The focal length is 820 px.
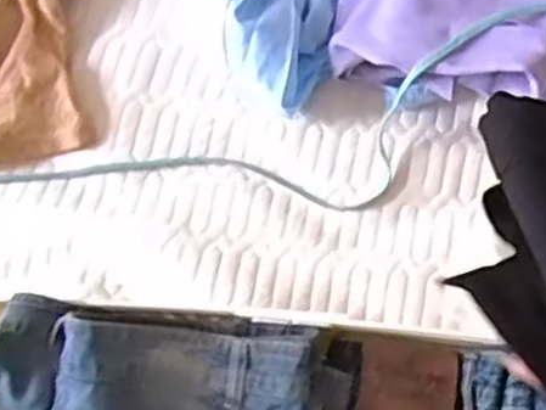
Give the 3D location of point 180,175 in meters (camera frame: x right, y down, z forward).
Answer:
(-0.084, -0.026, 0.795)

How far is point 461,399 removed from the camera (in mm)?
619

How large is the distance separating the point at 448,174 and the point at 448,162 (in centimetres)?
1.2

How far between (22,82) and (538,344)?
22.91 inches

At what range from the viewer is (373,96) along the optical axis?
781mm

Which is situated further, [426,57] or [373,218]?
[373,218]

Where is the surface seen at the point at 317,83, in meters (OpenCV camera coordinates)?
(0.044, -0.113, 0.782)

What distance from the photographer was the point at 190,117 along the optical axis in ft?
2.615

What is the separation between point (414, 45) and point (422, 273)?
201 mm

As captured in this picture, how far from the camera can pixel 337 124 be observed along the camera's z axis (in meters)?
0.787

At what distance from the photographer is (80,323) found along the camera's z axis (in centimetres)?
58.5

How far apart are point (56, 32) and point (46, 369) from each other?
14.12 inches

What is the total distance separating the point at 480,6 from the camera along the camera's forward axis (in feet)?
2.258

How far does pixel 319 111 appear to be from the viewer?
786 millimetres

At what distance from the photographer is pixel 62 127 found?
0.801 m

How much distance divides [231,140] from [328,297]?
0.572 feet

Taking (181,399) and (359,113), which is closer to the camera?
(181,399)

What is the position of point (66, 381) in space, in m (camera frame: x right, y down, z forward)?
(-0.140, 0.122, 0.582)

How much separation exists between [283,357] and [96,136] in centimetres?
32.2

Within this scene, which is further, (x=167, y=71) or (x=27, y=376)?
(x=167, y=71)

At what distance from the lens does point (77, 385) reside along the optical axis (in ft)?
1.895

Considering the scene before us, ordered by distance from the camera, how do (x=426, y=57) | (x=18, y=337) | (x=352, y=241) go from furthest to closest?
(x=352, y=241), (x=426, y=57), (x=18, y=337)

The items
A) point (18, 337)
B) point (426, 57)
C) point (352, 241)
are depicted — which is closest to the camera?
point (18, 337)
